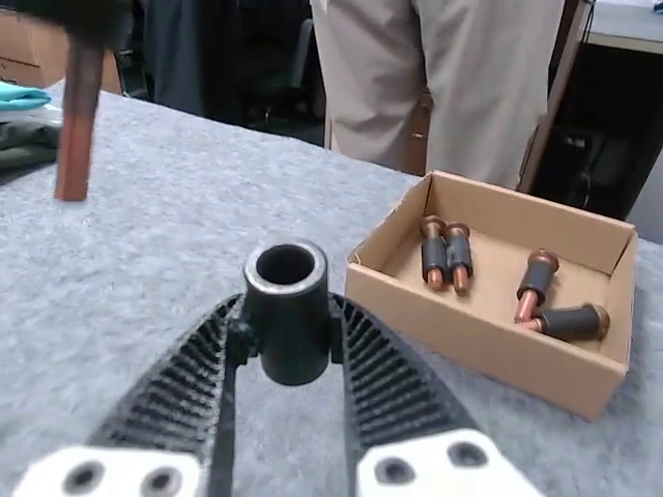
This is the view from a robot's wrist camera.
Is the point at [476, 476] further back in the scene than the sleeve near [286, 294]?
no

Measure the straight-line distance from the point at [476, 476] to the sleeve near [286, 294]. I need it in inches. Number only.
2.0

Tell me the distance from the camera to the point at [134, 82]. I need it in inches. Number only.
82.0

